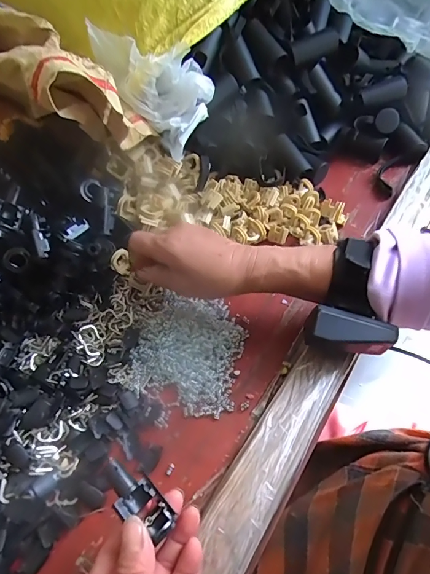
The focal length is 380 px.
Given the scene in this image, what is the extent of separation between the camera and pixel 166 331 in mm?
360

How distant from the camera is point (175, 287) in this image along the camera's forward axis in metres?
0.339

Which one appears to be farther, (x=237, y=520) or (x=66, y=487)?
(x=66, y=487)

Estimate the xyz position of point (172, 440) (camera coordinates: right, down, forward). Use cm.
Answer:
(-3.5, 12.6, 31.5)

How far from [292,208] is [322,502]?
0.999ft

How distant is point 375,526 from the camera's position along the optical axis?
0.888 ft

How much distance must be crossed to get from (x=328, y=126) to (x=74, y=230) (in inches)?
14.46

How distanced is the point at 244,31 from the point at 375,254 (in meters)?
0.343

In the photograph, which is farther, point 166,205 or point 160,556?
point 166,205

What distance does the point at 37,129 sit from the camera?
40.7cm

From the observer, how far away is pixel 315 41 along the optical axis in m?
0.495

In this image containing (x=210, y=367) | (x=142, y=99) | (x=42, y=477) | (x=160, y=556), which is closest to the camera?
(x=160, y=556)

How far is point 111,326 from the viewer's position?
1.243 feet

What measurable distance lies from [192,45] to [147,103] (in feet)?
0.281

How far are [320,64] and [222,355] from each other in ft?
1.315

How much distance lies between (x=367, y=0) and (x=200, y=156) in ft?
1.263

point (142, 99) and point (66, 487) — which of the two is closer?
point (66, 487)

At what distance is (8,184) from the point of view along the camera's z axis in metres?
0.392

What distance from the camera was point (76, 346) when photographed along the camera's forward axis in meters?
0.359

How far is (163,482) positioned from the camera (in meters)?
0.298

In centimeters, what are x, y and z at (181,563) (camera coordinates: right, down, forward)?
(-2.0, 16.4, 22.9)

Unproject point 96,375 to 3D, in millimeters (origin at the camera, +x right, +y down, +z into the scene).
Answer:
(-105, 78, 339)

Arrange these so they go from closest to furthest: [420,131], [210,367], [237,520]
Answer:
[237,520] → [210,367] → [420,131]
